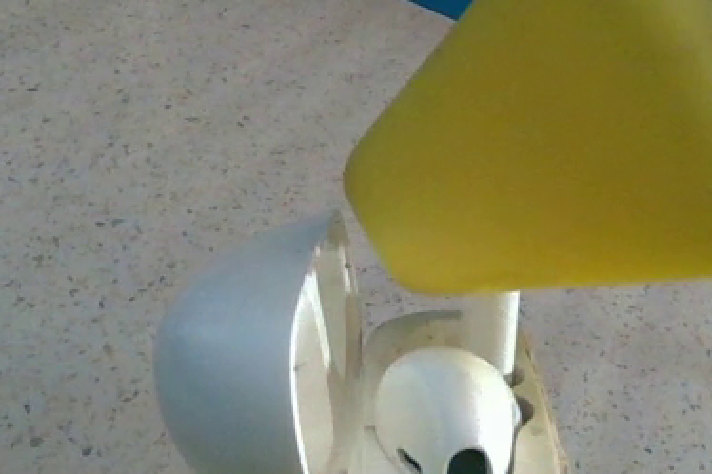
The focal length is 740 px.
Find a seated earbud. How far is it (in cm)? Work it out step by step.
Location: (446, 415)
Edges: (375, 426), (514, 426)
Size in the image = 514 - 375 = 139 px
Real size ~ 1.2 cm
Distance = focal length * real size / size in the image = 740 * 1.2 / 139 = 6.4 cm
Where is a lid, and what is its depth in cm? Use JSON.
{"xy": [256, 355], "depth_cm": 5.8}
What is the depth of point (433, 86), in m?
0.062
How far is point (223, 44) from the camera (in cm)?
44.7
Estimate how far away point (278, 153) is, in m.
0.390
